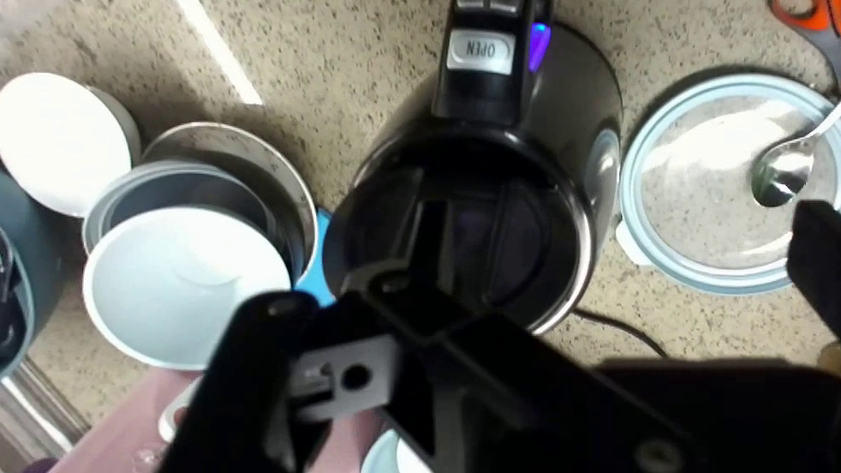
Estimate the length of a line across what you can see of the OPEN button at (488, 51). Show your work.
Real size ≈ 3.0 cm
Endpoints: (447, 48), (513, 54)
Size in the image = √((513 - 447)² + (54 - 48)²) = 66 px
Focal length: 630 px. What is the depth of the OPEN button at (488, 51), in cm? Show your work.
Depth = focal length × real size / size in the image = 630 × 3.0 / 66 = 28.6 cm
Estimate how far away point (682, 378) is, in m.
0.095
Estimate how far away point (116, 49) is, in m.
0.552
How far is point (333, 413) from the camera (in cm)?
11.5
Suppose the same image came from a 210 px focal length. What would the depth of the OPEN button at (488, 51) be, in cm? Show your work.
Depth = focal length × real size / size in the image = 210 × 3.0 / 66 = 9.5 cm
